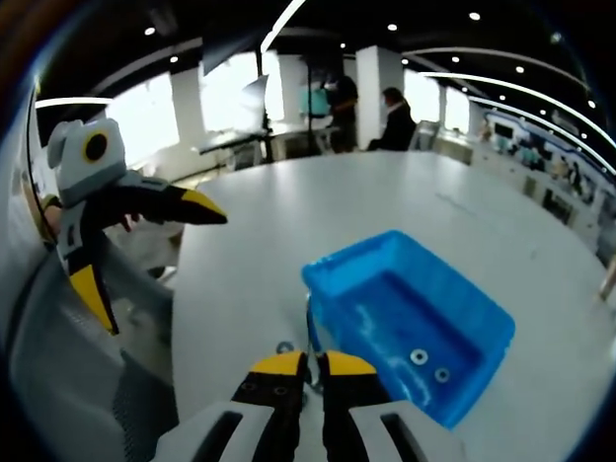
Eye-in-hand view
Prompt: Along the viewing direction, how far away is the spot at x=381, y=247?
A. 21.4 cm
B. 43.6 cm
Response: A. 21.4 cm

Prompt: Which sits closer to the camera, the container near x=468, y=323 or the spot at x=229, y=301, in this frame?
A. the container near x=468, y=323
B. the spot at x=229, y=301
Response: A. the container near x=468, y=323

Prompt: Q: distance between the spot at x=436, y=353 and the container near x=468, y=323?
A. 4.2 cm
B. 2.6 cm
Response: A. 4.2 cm

Prompt: So how far away from us is the spot at x=436, y=353 in this picture?
A. 9.3 cm
B. 14.1 cm
Response: B. 14.1 cm

Prompt: So how far is the spot at x=418, y=305 from the spot at x=262, y=199?
A. 37.5 cm
B. 26.3 cm
C. 53.4 cm
Response: A. 37.5 cm

